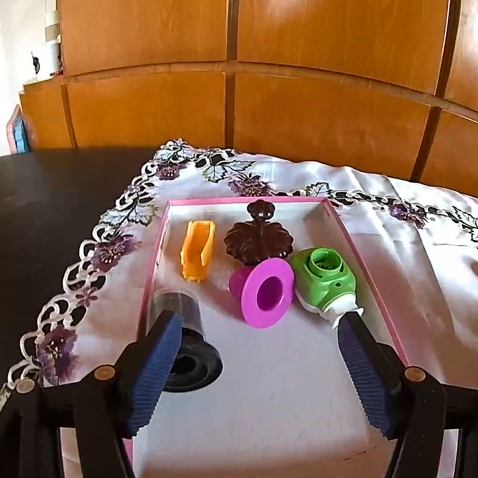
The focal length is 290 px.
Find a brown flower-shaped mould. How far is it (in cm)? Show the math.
Pixel: (254, 241)
Edges: (228, 253), (280, 223)
Apparent span = √((280 - 228)² + (253 - 223)²) = 60 px
Physical span ≈ 5.9 cm
Depth = focal length · physical span / apparent span = 290 · 5.9 / 60 = 28.5 cm
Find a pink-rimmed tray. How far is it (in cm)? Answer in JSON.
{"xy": [280, 435], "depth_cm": 16.3}
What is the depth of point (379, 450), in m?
0.15
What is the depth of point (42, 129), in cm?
56.2
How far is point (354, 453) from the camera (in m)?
0.15
